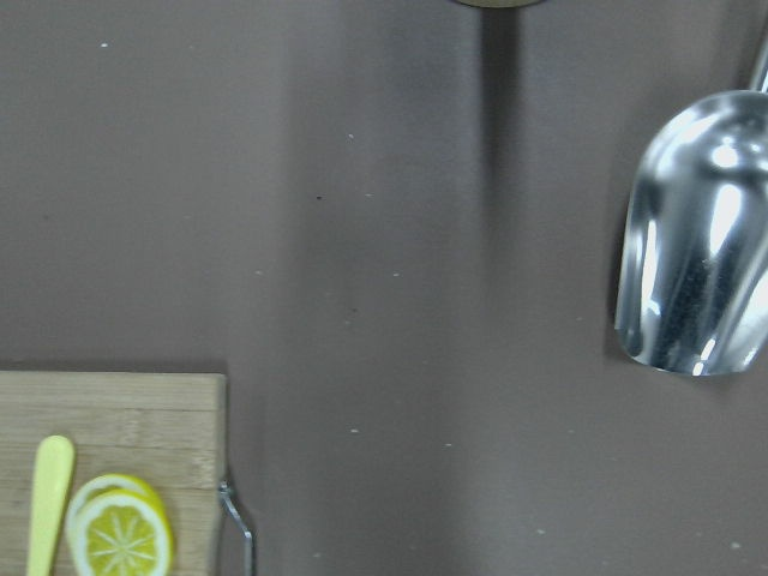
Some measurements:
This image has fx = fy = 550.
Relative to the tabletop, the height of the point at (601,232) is 0 in.
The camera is 13 in above the tabletop.
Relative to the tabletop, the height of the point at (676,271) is 1 in.
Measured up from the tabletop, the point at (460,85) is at 0 in.
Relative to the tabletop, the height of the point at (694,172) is 1 in.
